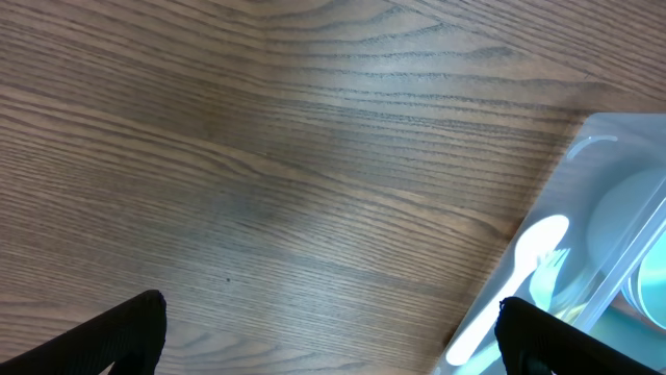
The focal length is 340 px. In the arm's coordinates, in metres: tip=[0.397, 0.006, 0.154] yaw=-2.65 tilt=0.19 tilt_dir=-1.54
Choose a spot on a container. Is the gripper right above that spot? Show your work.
Container: pixel (605, 189)
Going straight down, the gripper lands at: (315, 171)
Error right in the image ≈ 0.232 m
Error up in the image ≈ -0.015 m
Image right, in the arm's axes = (cos(yaw), sin(yaw)) = (cos(-2.65), sin(-2.65)) = (-0.882, -0.472)
Image up, in the arm's axes = (-sin(yaw), cos(yaw)) = (0.472, -0.882)
Move = error right × image right + error up × image up = 0.232 × (-0.882, -0.472) + (-0.015) × (0.472, -0.882) = (-0.212, -0.096) m
New position = tip + move = (0.397, 0.006) + (-0.212, -0.096) = (0.185, -0.090) m
Distance to move = √((-0.212)² + (-0.096)²) = 0.233 m
Lined up (within 0.02 m)? 0.233 ≥ 0.02, so no
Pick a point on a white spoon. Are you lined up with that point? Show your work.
White spoon: pixel (539, 239)
Going straight down, the gripper lands at: (315, 171)
Error right in the image ≈ 0.181 m
Error up in the image ≈ -0.056 m
Image right, in the arm's axes = (cos(yaw), sin(yaw)) = (cos(-2.65), sin(-2.65)) = (-0.882, -0.472)
Image up, in the arm's axes = (-sin(yaw), cos(yaw)) = (0.472, -0.882)
Move = error right × image right + error up × image up = 0.181 × (-0.882, -0.472) + (-0.056) × (0.472, -0.882) = (-0.186, -0.036) m
New position = tip + move = (0.397, 0.006) + (-0.186, -0.036) = (0.211, -0.030) m
Distance to move = √((-0.186)² + (-0.036)²) = 0.189 m
Lined up (within 0.02 m)? 0.189 ≥ 0.02, so no
